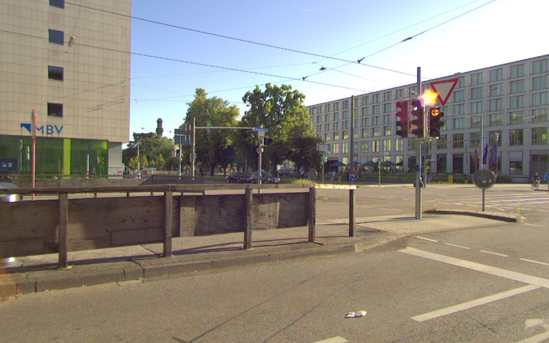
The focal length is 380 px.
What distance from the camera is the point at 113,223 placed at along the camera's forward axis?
17.2 ft

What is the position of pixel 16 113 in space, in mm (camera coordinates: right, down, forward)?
(-23147, -4969, 32399)

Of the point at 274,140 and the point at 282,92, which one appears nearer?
the point at 274,140

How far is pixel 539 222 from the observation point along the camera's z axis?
11.5 metres

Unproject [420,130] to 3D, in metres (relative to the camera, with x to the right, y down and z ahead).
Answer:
(4.12, -1.13, 11.21)

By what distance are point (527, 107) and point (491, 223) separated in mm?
79129

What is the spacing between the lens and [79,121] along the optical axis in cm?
3542

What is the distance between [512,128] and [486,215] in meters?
77.8

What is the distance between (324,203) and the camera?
16.4m

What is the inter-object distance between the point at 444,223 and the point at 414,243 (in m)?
3.08

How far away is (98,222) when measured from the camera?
5.15 metres

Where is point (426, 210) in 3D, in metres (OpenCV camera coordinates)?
(5.18, 1.31, 13.56)

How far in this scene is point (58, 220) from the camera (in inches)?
186

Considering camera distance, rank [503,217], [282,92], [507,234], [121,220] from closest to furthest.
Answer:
[121,220], [507,234], [503,217], [282,92]

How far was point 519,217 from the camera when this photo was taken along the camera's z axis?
12.5 metres

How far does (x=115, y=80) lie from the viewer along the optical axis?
37252mm

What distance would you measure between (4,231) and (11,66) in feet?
117

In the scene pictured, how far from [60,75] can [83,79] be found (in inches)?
78.8

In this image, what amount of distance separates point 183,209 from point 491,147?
3228 inches

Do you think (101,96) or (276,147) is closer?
(101,96)

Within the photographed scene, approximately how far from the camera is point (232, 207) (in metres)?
6.33

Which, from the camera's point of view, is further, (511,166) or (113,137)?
(511,166)

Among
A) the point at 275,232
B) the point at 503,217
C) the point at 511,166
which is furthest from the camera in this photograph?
the point at 511,166
